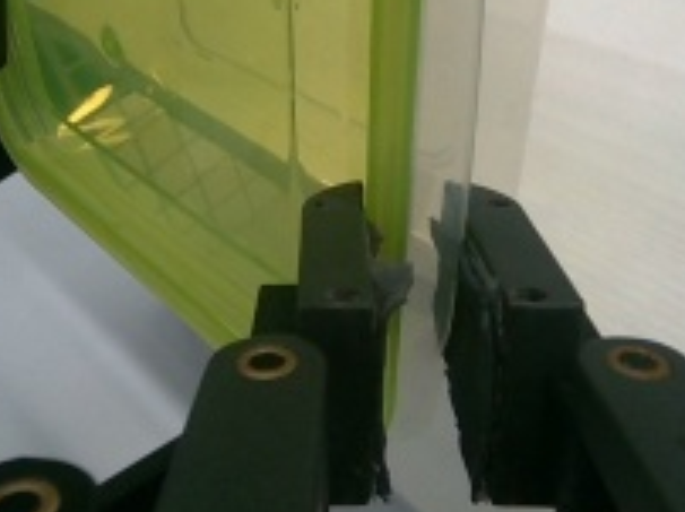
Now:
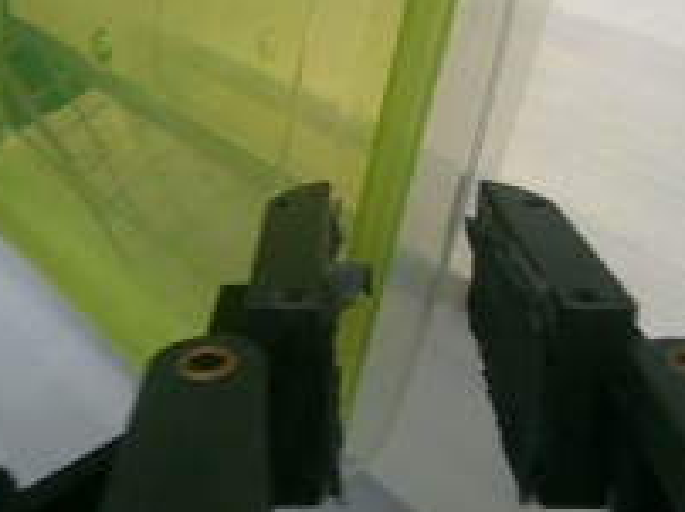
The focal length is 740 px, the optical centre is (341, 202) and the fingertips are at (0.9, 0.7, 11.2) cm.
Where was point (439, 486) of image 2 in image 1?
[448, 493]
